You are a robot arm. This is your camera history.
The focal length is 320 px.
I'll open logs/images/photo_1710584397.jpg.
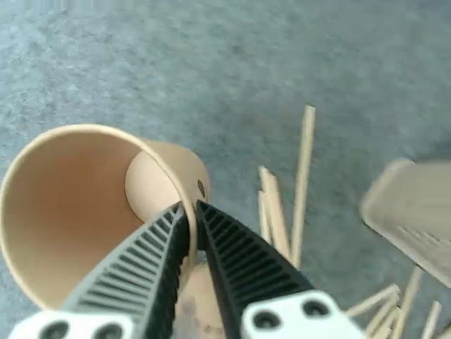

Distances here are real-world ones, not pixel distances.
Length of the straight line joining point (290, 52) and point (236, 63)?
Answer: roughly 4.7cm
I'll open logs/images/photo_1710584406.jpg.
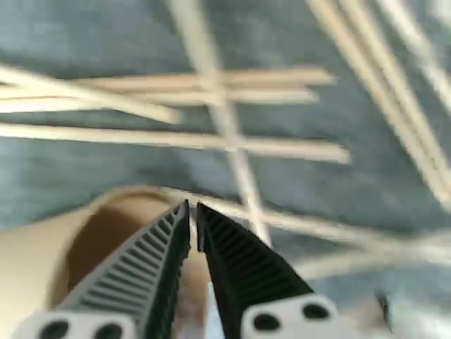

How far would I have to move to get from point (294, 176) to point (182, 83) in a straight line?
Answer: 6.7cm or so.
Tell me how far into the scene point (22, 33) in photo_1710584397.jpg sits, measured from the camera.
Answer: 24.6cm or so.
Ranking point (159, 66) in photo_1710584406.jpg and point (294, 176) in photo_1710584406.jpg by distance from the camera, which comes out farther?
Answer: Point (294, 176) in photo_1710584406.jpg, I'd say.
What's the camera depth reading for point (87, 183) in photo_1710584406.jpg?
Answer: Maybe 15.5cm.
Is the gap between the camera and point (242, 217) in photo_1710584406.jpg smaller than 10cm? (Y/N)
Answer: N.
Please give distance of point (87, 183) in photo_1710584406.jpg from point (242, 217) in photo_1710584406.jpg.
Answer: Just about 7.8cm.
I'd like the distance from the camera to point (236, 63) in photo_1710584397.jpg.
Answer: Depth: 26.4cm.
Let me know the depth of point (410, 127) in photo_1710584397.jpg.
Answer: Estimated at 28.3cm.
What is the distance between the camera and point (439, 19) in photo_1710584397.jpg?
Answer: About 28.3cm.
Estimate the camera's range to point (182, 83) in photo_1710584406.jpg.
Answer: 13.2cm or so.
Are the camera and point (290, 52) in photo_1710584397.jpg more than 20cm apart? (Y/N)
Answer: Y.
